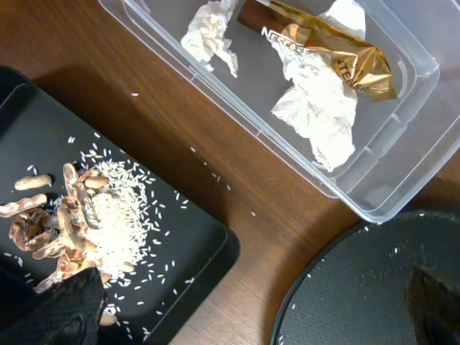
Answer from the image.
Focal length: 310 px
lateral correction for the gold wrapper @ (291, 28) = right
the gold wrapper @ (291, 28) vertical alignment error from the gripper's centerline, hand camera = up 7 cm
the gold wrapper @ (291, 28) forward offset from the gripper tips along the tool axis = 24 cm
